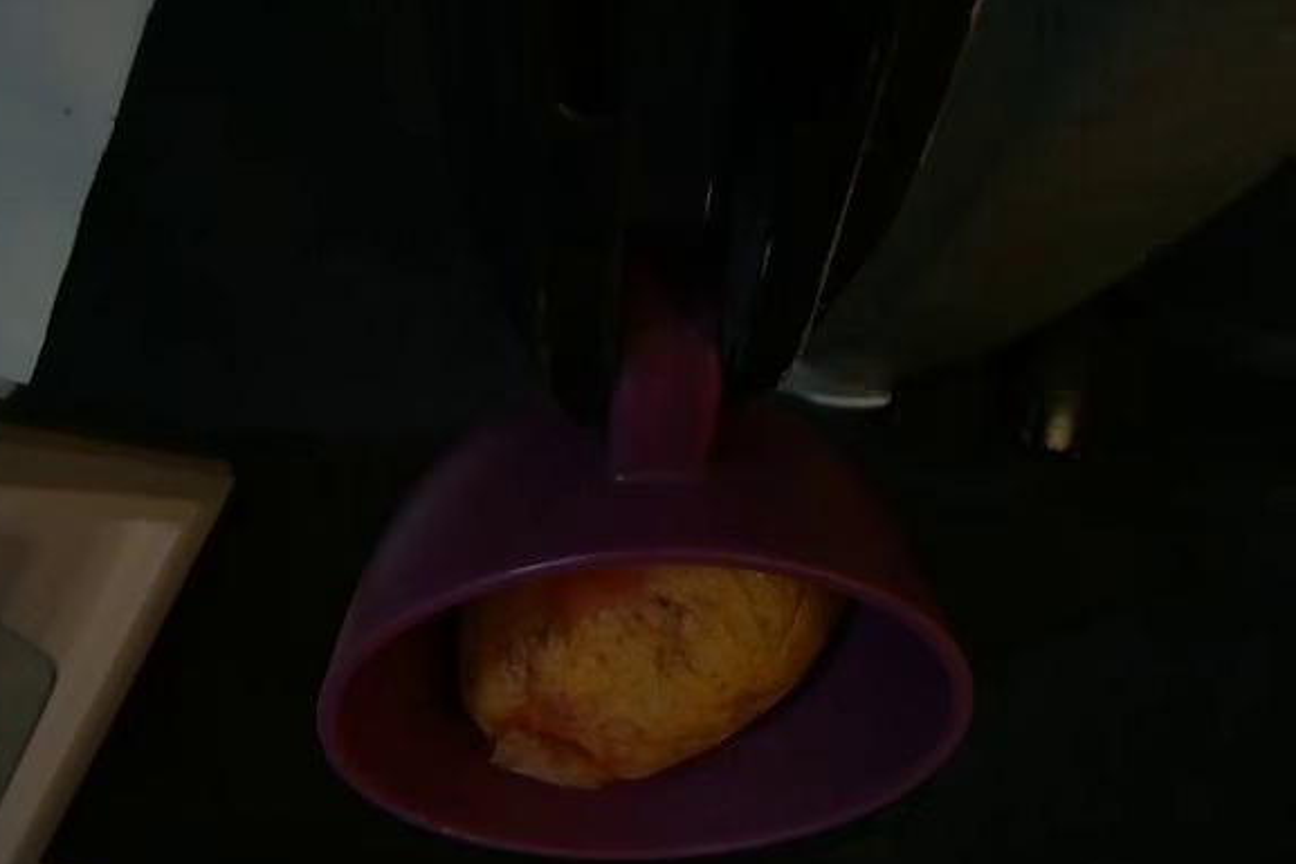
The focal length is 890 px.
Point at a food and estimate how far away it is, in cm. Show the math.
Position in the image: (605, 676)
Edges: (463, 686), (808, 666)
Size in pixels = √((808 - 463)² + (686 - 666)²) = 346 px
Physical size ≈ 6.1 cm
Distance = focal length · physical size / size in pixels = 890 · 6.1 / 346 = 15.7 cm
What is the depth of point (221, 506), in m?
0.667
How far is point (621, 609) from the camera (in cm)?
14.0
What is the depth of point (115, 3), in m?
0.702
